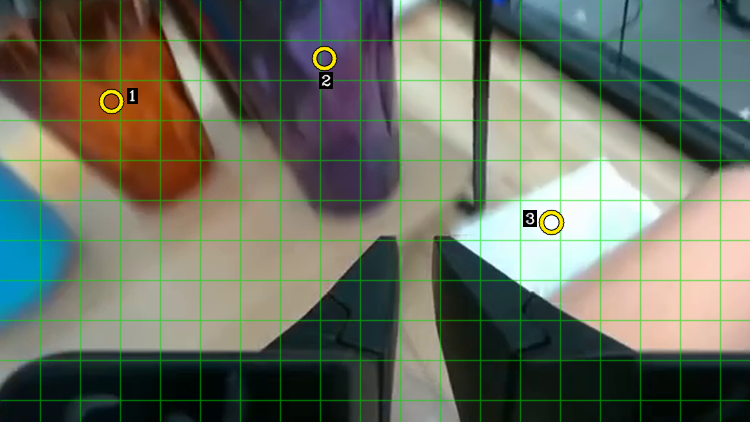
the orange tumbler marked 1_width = 77 mm
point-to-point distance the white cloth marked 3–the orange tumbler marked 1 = 265 mm
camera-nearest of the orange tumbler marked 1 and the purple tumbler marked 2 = the purple tumbler
